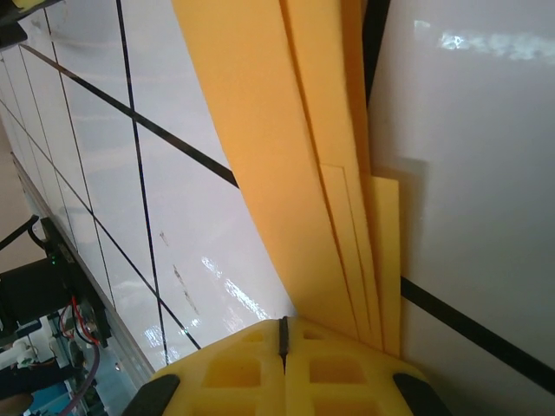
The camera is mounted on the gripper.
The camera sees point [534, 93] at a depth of 4.1 cm.
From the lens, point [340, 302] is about 7.5 cm away.
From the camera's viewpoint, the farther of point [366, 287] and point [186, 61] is point [186, 61].
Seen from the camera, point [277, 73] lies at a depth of 6.3 cm.
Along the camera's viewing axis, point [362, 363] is 6.7 cm out.
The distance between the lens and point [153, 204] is 14.8 cm.
